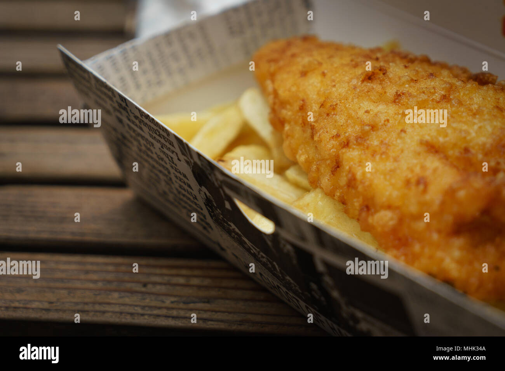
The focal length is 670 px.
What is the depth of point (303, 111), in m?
0.342
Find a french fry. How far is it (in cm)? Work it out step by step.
Position in the image: (331, 214)
Edge pixels: (302, 196), (378, 245)
Size in the image = √((378 − 302)² + (245 − 196)²) = 90 px
Real size ≈ 4.2 cm
Depth = focal length × real size ÷ size in the image = 670 × 4.2 ÷ 90 = 31.3 cm
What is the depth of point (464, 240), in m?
0.278
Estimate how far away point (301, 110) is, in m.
0.343
